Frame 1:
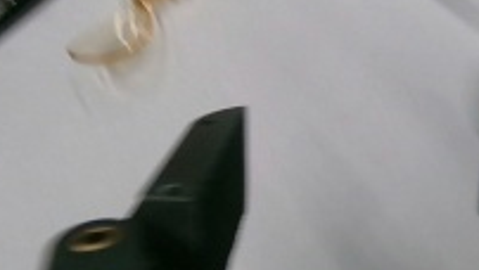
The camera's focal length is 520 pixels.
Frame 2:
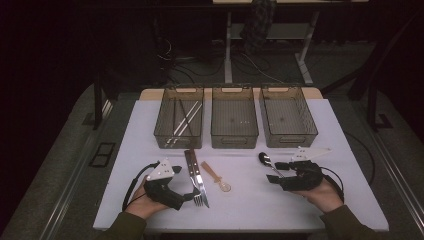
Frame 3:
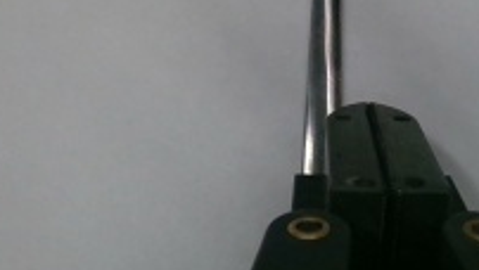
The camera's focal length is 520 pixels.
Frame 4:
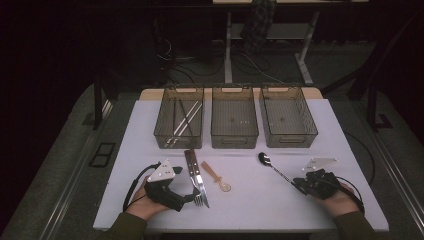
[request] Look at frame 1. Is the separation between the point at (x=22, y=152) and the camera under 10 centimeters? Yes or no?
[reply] No.
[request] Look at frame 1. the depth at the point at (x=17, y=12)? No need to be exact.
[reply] 25 centimeters.
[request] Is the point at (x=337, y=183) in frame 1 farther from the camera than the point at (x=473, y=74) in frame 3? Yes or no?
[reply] Yes.
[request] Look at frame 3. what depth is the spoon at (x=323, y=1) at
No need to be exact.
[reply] 12 centimeters.
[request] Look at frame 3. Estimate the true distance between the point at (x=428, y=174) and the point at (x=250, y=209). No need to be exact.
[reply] 5 centimeters.
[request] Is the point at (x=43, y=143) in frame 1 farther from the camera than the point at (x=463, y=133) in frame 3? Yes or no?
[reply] Yes.
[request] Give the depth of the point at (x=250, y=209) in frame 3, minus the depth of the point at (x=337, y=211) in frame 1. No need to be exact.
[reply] -5 centimeters.
